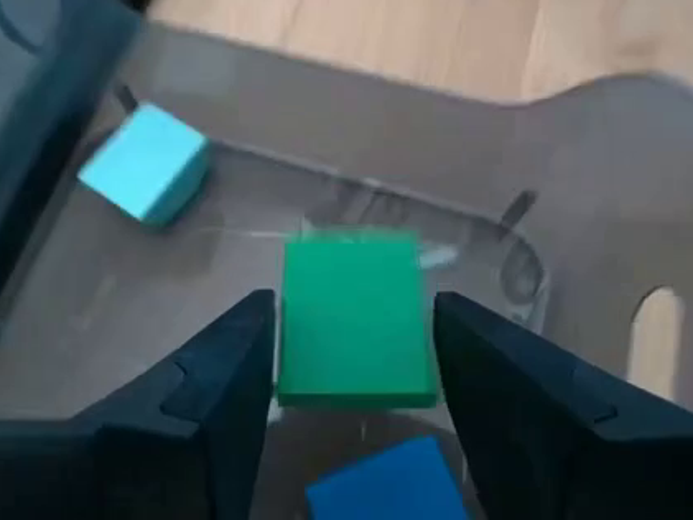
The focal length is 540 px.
- If a cursor that belongs on the blue block at x=145, y=171 sat on the green block at x=354, y=339 instead, which way would it be off, left or right?
A: left
B: right
- B
- First claim: the green block at x=354, y=339 is not nearer the camera than the blue block at x=145, y=171. Second claim: the blue block at x=145, y=171 is not nearer the camera than the green block at x=354, y=339. Which is accurate, the first claim or the second claim?
A: the first claim
B: the second claim
- B
- Turn the image a quarter turn anticlockwise: which of the blue block at x=145, y=171 or the green block at x=354, y=339 is then nearer the right-hand edge?
A: the blue block
B: the green block
- B
- If this photo were mirrored by mistake, on which side of the blue block at x=145, y=171 would the green block at x=354, y=339 appear, left or right?
A: right
B: left
- B
- Suppose the blue block at x=145, y=171 and the green block at x=354, y=339 were aligned directly in front of the lens, one behind the other. Which would hide the other, the blue block at x=145, y=171 or the green block at x=354, y=339?
A: the blue block
B: the green block
- B
